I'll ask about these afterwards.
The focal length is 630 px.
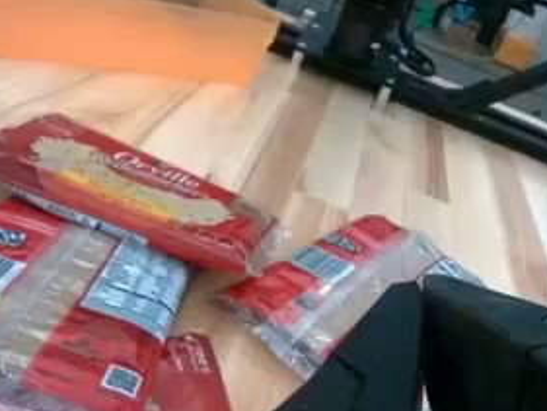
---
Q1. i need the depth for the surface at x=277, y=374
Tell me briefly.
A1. The surface at x=277, y=374 is at a depth of 322 mm.

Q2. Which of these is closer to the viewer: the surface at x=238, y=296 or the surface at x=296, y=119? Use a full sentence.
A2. Comparing the surface at x=238, y=296 and the surface at x=296, y=119, the smaller distance from the camera belongs to the surface at x=238, y=296.

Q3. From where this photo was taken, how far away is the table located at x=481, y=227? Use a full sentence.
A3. The range from the camera to the table located at x=481, y=227 is 531 mm.

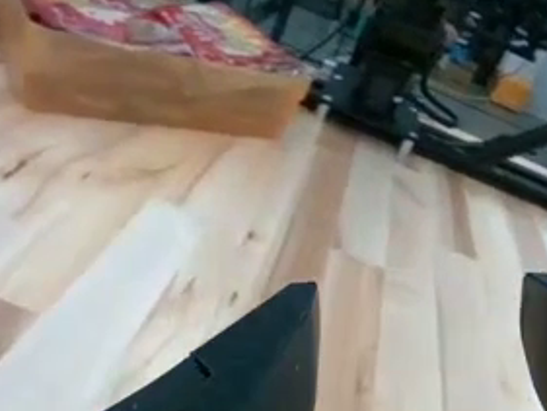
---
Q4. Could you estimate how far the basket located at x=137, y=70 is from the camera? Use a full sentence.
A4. The basket located at x=137, y=70 is at a depth of 518 mm.

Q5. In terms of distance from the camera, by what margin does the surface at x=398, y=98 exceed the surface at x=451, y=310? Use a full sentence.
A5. The surface at x=398, y=98 is farther from the camera than the surface at x=451, y=310 by 269 mm.

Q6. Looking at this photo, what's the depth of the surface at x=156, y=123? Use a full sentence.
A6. From the viewpoint of this photo, the surface at x=156, y=123 is 557 mm away.

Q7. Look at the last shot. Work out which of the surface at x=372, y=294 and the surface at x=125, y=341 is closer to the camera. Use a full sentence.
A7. In the comparison between the surface at x=372, y=294 and the surface at x=125, y=341, the closer to the camera is the surface at x=125, y=341.

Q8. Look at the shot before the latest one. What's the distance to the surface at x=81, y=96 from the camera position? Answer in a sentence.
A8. The camera's distance to the surface at x=81, y=96 comes out to 490 mm.

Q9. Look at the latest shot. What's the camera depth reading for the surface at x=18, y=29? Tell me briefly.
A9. The depth of the surface at x=18, y=29 is 490 mm.

